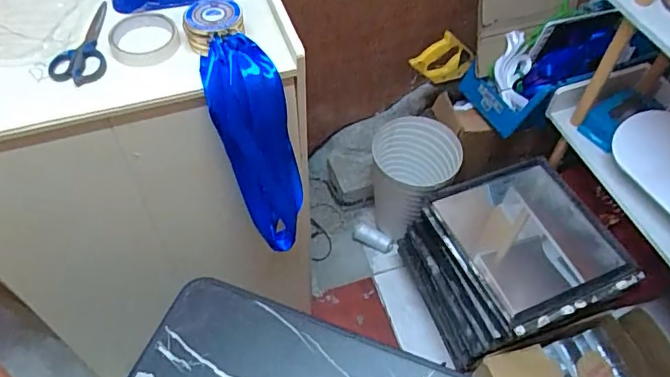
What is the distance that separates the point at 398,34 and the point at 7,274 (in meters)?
1.079

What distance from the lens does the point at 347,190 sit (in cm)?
152.1

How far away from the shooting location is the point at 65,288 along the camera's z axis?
977 mm

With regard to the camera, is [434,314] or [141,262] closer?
[141,262]

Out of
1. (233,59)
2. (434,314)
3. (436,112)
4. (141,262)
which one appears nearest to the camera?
(233,59)

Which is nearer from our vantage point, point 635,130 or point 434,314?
point 635,130

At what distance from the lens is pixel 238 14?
72.2 centimetres

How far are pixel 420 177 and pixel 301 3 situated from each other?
0.505 m

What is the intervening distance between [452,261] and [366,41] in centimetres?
62.5

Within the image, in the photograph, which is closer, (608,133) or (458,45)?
(608,133)

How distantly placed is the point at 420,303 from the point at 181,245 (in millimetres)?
634

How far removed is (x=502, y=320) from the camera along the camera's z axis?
1.069 meters

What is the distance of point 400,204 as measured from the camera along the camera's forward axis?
4.307 feet

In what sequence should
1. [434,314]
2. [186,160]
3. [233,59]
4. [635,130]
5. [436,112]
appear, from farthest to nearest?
[436,112], [434,314], [635,130], [186,160], [233,59]

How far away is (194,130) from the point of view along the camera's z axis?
723 mm

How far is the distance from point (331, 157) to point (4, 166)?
100.6cm

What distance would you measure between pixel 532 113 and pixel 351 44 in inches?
19.45

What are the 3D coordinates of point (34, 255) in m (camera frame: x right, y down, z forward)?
(-0.523, 0.117, 0.912)

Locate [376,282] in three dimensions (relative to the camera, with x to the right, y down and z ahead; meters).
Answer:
(0.114, 0.258, 1.433)

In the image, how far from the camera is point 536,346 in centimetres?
114.0

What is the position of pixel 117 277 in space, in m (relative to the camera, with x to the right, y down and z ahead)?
(-0.404, 0.166, 0.971)

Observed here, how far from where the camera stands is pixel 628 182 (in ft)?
3.709

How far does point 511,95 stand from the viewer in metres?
1.273
